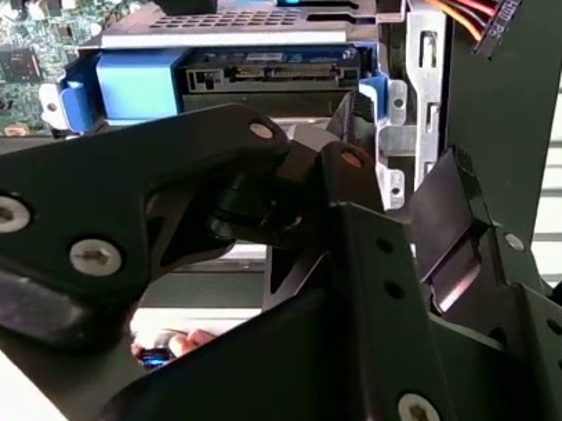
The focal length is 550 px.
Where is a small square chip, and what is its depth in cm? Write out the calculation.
Location: (20, 65)
Opposite edges: (0, 64), (37, 64)
Apparent span = 37 - 0 = 37 px
True span ≈ 2.3 cm
Depth = focal length * true span / apparent span = 550 * 2.3 / 37 = 34.2 cm
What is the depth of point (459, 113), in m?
0.180
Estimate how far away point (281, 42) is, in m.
0.193
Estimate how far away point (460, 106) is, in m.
0.179
